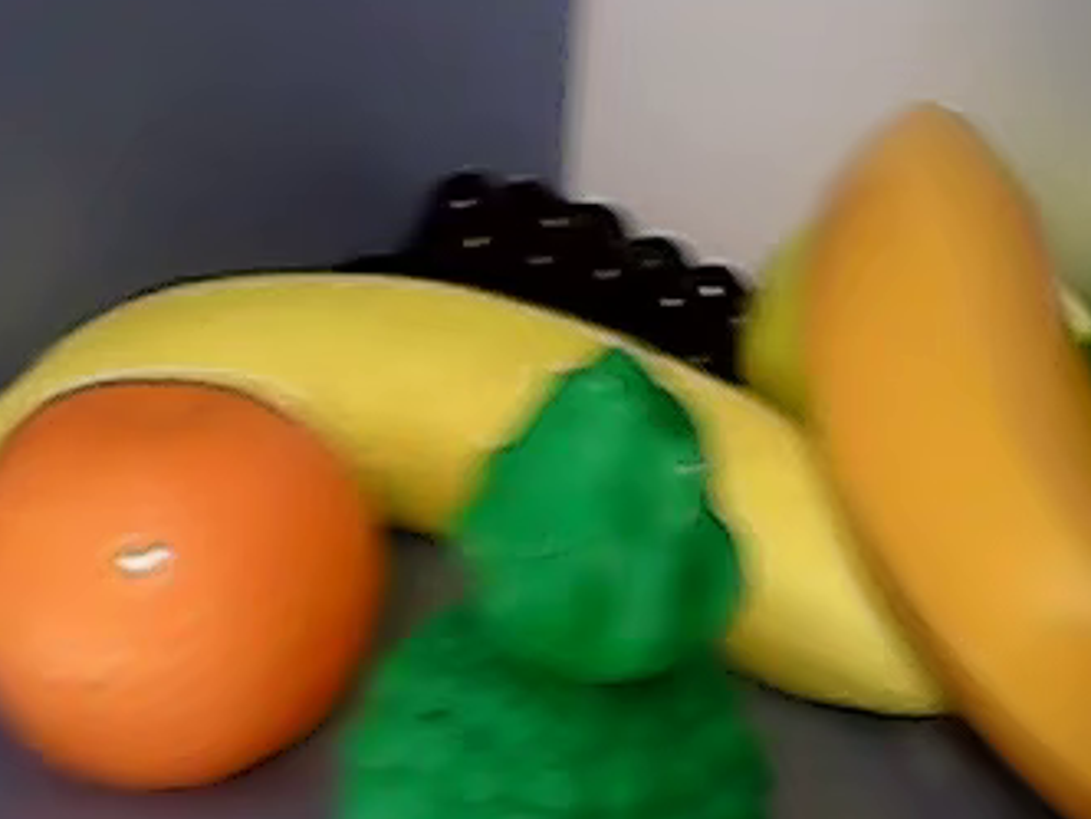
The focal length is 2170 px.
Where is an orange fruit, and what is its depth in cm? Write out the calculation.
Location: (162, 573)
Edges: (66, 771), (262, 402)
Size in pixels = sqrt((262 - 66)^2 + (771 - 402)^2) = 418 px
Actual size: about 5.2 cm
Distance from the camera = focal length * actual size / size in pixels = 2170 * 5.2 / 418 = 27.0 cm
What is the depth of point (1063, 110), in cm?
36.3
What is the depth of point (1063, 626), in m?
0.246
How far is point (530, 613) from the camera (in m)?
0.197
